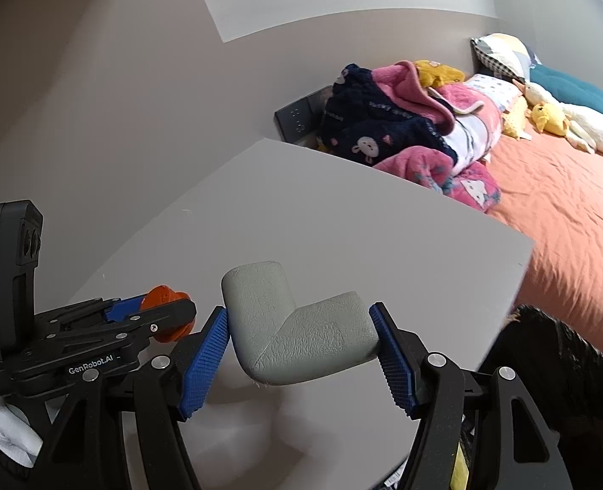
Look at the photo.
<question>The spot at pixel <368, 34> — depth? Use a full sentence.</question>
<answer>The spot at pixel <368, 34> has a depth from the camera of 51.1 centimetres.</answer>
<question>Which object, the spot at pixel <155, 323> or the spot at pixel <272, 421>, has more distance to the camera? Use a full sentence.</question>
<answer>For the spot at pixel <155, 323> versus the spot at pixel <272, 421>, the deeper object is the spot at pixel <272, 421>.</answer>
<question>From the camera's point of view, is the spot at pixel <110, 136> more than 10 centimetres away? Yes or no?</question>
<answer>Yes</answer>
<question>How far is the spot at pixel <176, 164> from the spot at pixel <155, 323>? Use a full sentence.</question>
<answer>From the spot at pixel <176, 164> to the spot at pixel <155, 323> it is 36.6 centimetres.</answer>
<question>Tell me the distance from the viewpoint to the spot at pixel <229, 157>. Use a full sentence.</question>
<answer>From the viewpoint of this photo, the spot at pixel <229, 157> is 47.4 centimetres away.</answer>
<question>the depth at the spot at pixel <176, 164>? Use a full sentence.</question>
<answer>Relative to the camera, the spot at pixel <176, 164> sits at a depth of 41.1 centimetres.</answer>
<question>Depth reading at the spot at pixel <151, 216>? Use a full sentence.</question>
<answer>Seen from the camera, the spot at pixel <151, 216> lies at a depth of 42.2 centimetres.</answer>
